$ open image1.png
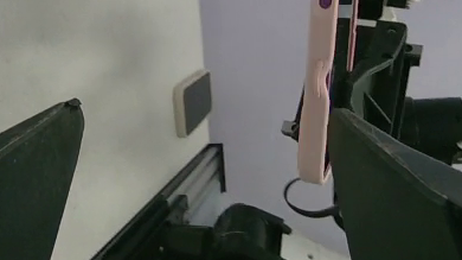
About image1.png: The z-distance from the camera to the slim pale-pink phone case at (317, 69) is 0.207 meters.
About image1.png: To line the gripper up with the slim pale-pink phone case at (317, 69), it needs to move 0.049 meters right.
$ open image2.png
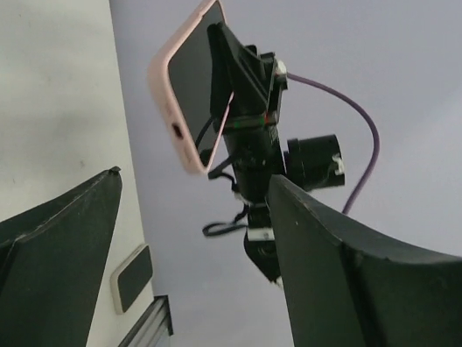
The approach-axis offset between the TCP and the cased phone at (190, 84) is 0.071 meters.
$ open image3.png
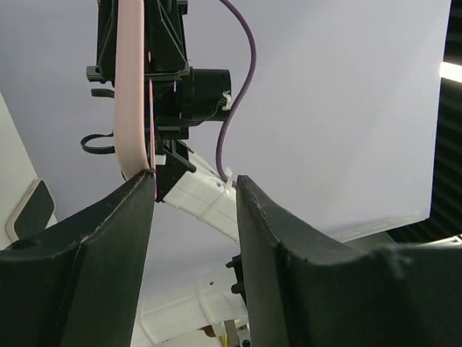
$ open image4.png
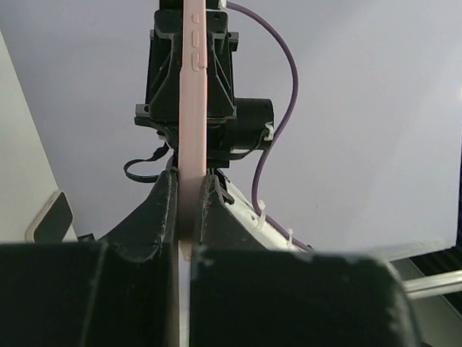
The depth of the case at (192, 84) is 0.141 meters.
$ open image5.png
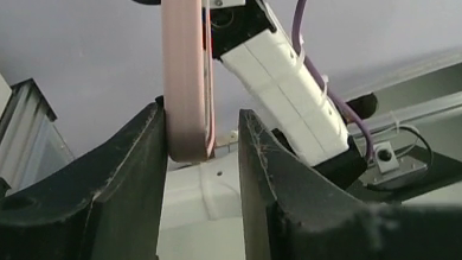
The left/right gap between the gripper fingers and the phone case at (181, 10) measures 0.006 meters left.
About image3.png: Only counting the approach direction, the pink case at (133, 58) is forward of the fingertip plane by 0.049 meters.
